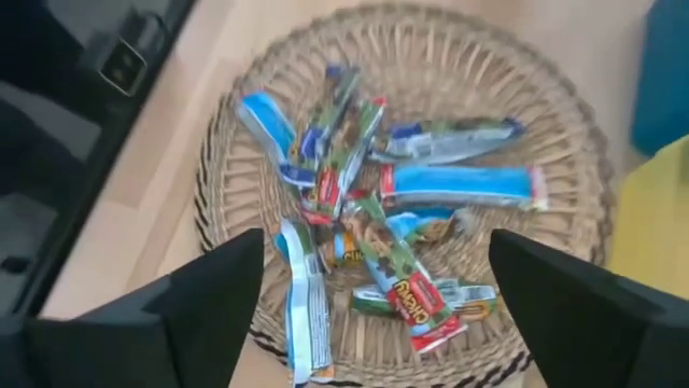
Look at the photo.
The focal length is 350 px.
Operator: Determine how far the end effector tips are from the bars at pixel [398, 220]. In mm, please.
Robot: 182 millimetres
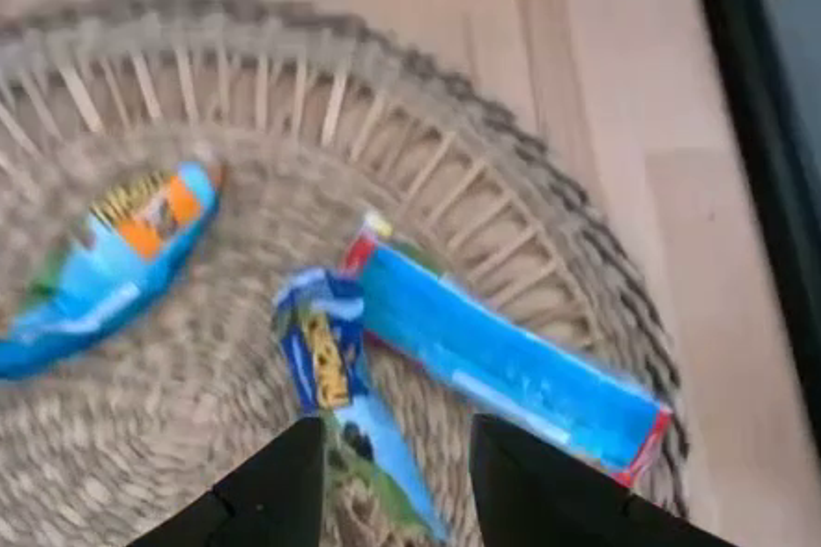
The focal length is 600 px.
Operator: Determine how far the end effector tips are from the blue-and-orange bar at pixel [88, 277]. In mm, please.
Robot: 138 millimetres
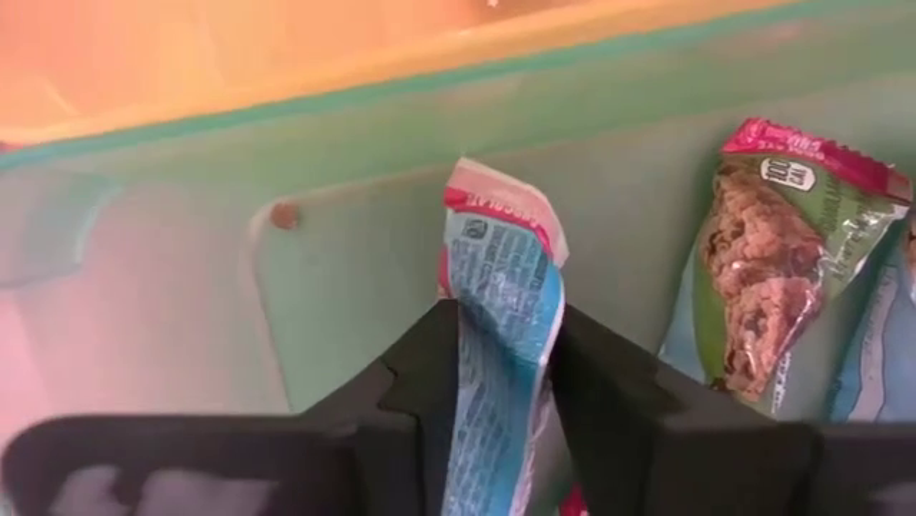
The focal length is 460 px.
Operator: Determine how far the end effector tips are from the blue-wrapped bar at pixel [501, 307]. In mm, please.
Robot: 16 millimetres
